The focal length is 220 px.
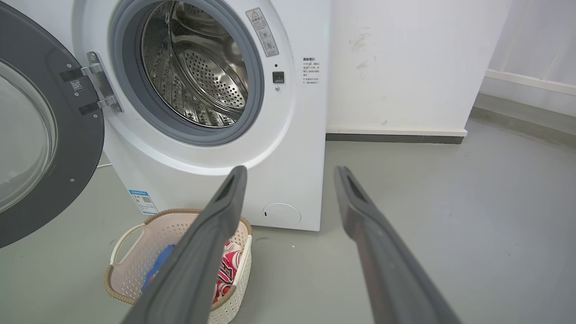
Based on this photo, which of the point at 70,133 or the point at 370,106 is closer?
the point at 70,133

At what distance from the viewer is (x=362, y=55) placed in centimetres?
91.7

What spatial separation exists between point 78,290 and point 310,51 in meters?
0.855

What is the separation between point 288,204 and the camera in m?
0.621

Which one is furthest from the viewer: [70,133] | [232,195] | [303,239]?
[303,239]

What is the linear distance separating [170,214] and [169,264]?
624 millimetres

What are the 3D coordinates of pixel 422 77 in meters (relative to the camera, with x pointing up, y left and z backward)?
(0.352, -0.583, -0.931)

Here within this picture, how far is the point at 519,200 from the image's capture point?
0.761m

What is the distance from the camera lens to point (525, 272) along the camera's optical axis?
0.561 metres

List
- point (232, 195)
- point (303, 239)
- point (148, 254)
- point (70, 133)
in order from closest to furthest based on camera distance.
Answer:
point (232, 195) → point (70, 133) → point (148, 254) → point (303, 239)

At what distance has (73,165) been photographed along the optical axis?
47.6 centimetres

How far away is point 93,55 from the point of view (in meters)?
0.468

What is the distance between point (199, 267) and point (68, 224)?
1.087 metres

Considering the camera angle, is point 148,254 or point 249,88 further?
point 148,254

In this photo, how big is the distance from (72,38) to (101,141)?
22.3 centimetres

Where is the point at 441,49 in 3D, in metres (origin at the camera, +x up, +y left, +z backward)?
(0.441, -0.622, -0.863)

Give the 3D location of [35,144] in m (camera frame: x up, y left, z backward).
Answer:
(0.031, 0.491, -0.412)

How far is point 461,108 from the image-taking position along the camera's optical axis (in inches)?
38.50

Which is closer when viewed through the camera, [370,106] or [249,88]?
[249,88]

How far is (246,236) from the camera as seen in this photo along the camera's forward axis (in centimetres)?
57.9

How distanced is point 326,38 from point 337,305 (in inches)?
23.16

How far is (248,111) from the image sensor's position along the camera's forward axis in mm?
489

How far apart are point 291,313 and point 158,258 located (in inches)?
15.12
